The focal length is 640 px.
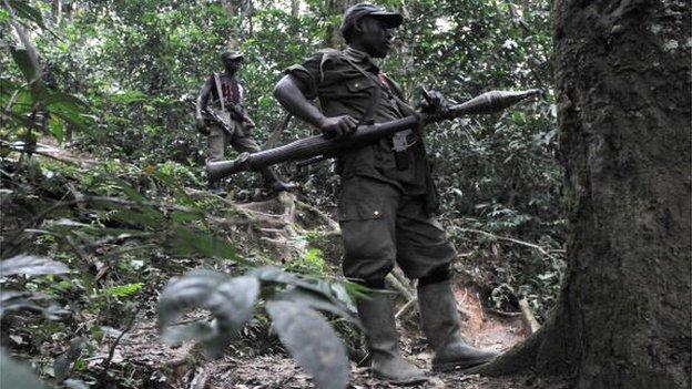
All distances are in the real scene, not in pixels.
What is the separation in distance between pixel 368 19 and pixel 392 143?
0.74m

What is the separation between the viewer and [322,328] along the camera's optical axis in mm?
777

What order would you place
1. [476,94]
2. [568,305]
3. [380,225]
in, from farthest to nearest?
[476,94] > [380,225] > [568,305]

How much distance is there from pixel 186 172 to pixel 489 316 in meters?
4.04

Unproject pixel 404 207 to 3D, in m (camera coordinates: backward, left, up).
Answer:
(-3.59, -0.33, -0.08)

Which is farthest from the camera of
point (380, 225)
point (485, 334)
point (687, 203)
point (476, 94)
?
point (476, 94)

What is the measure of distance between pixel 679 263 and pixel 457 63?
19.1 feet

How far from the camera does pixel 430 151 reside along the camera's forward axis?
7.46 m

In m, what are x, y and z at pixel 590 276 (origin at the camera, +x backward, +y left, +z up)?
(-2.39, -0.92, -0.31)

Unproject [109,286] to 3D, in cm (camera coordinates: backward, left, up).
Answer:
(-358, 133, -52)

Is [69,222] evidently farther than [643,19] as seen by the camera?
No

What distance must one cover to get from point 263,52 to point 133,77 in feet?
8.91

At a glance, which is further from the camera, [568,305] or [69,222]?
[568,305]

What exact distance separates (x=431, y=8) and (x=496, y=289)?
3581 mm

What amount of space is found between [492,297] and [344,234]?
359cm

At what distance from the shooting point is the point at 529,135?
695 cm

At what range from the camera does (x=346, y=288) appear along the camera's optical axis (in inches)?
42.2

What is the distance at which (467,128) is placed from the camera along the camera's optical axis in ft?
23.6

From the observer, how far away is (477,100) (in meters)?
3.55

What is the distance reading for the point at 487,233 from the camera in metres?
6.89

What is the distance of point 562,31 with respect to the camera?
2.63 meters

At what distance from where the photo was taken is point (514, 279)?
22.2 ft

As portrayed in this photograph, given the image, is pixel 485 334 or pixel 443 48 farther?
pixel 443 48
